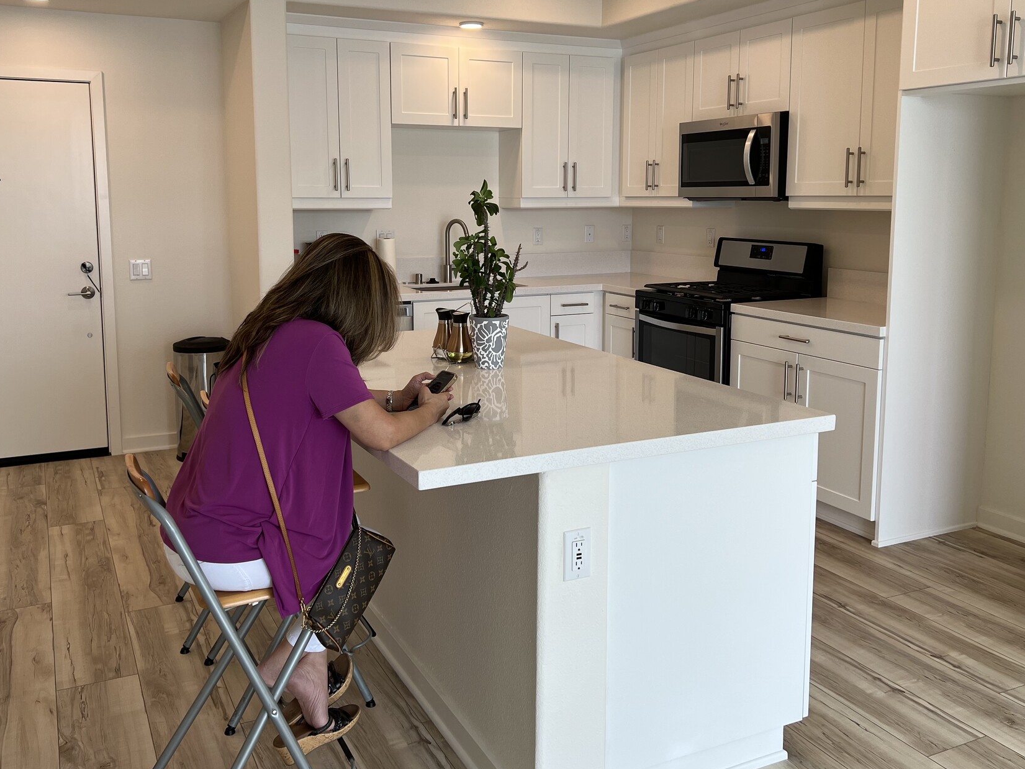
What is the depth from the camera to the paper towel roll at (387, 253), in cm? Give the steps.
Opposite edges: (392, 238), (394, 272)
True size parallel to the image plane ≈ 18.9 cm
Size in the image = √((394 − 392)² + (272 − 238)²) = 34 px
Focal length ≈ 910 px
Depth = focal length × true size ÷ size in the image = 910 × 18.9 ÷ 34 = 505.9 cm
